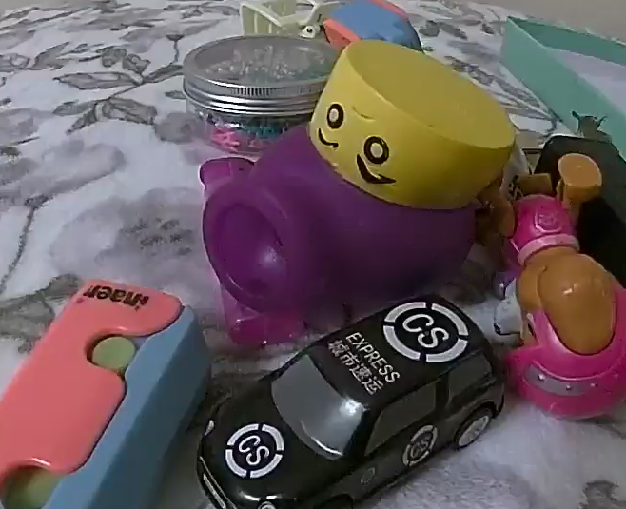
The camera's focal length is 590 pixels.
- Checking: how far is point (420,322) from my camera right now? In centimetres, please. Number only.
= 11.9
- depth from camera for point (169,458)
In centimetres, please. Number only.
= 11.2
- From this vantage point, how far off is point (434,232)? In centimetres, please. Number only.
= 13.6
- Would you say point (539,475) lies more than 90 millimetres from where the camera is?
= Yes.
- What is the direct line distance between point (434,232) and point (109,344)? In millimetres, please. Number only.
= 78
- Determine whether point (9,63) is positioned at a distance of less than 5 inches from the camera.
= No.
